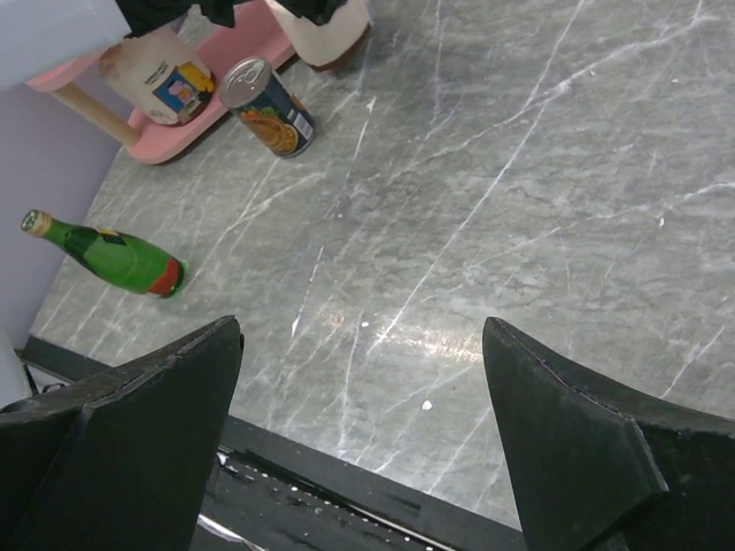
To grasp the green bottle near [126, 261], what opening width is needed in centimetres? 5.4
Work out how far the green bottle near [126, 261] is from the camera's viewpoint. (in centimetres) 53.9
